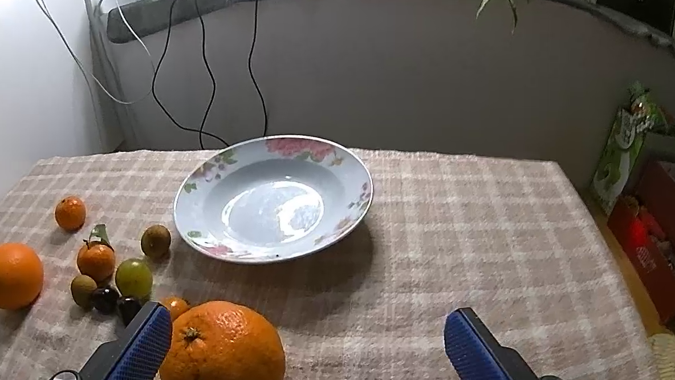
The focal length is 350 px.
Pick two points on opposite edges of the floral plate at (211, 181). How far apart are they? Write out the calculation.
Actual size ≈ 18.0 cm
Opposite edges: (173, 215), (372, 183)
Size in the image = √((372 - 173)² + (215 - 183)²) = 202 px
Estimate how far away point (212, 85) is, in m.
0.67
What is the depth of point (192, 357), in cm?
16.7
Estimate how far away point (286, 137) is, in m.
0.38
